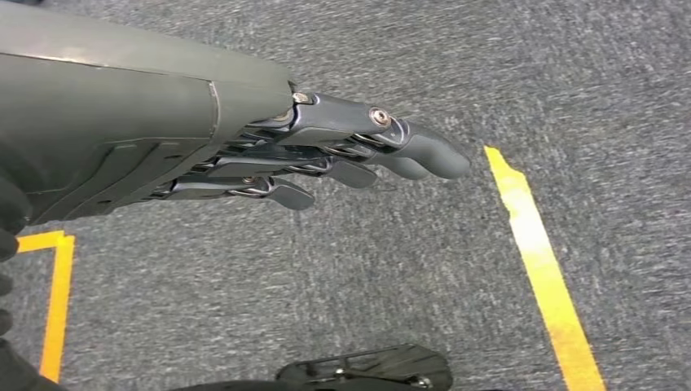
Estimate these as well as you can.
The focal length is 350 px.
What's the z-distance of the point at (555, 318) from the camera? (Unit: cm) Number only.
29.5
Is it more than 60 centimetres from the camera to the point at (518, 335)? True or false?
False.
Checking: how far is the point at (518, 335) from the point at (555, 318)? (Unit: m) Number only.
0.034
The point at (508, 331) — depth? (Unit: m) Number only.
0.299
